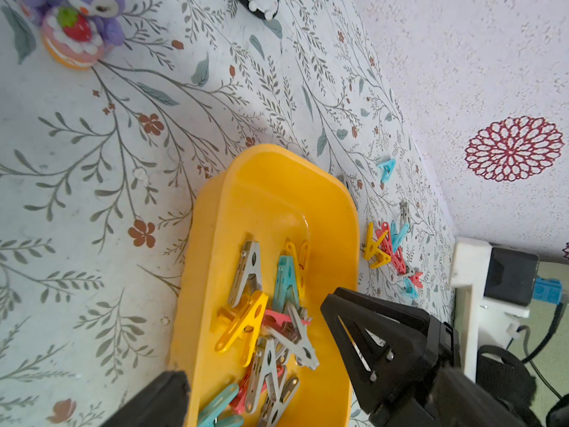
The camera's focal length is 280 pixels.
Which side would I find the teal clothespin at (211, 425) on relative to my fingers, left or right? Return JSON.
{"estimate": "left"}
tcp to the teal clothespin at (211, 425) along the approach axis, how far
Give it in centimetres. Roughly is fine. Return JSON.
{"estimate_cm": 7}
